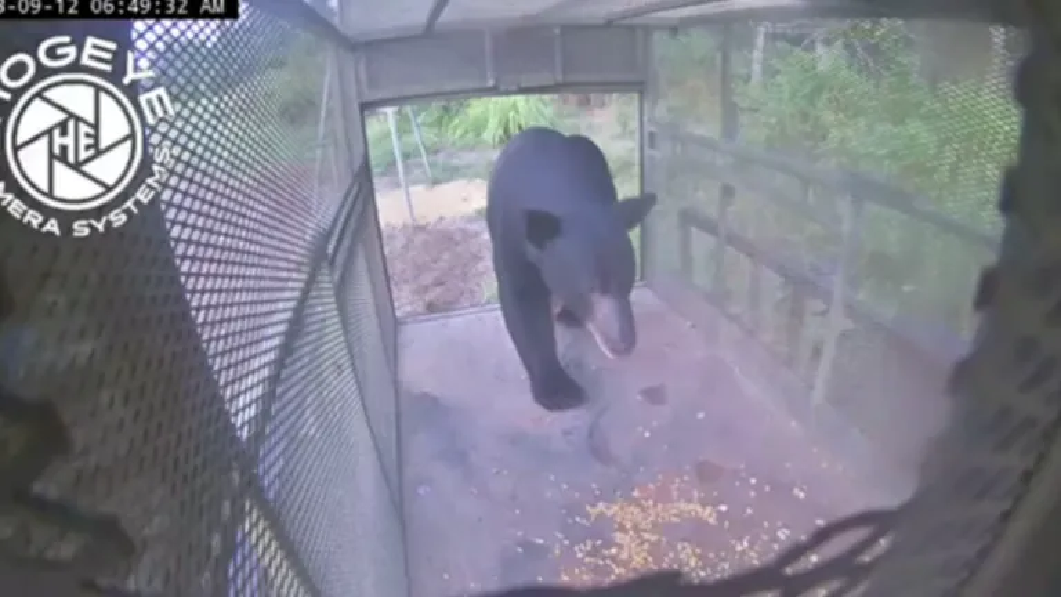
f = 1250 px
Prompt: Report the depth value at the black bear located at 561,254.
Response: Maybe 155.1 in.

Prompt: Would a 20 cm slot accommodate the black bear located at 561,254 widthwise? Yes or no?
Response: no

